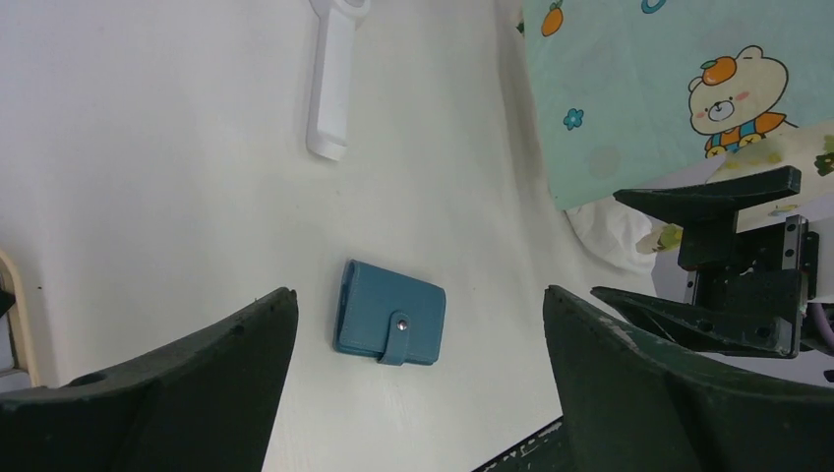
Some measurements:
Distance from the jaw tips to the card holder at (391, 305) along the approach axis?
110 mm
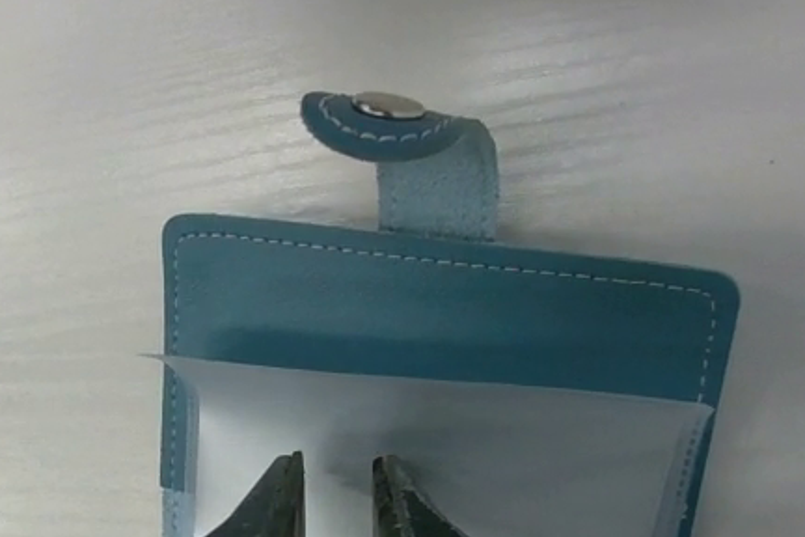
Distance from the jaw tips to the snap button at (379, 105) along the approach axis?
63 mm
